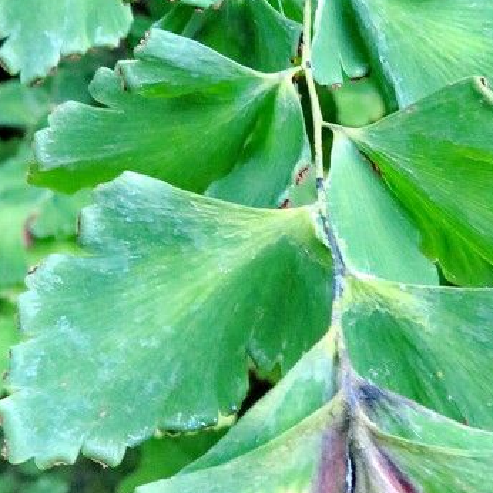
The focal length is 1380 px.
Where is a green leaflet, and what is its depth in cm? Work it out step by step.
Location: (158, 318)
Opposite edges: (4, 418), (312, 221)
Size in the image = √((312 − 4)² + (418 − 221)²) = 366 px
Real size ≈ 2.5 cm
Distance = focal length × real size / size in the image = 1380 × 2.5 / 366 = 9.4 cm
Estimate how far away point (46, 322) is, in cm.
9.1
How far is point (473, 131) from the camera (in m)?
0.096
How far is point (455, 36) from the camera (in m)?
0.108
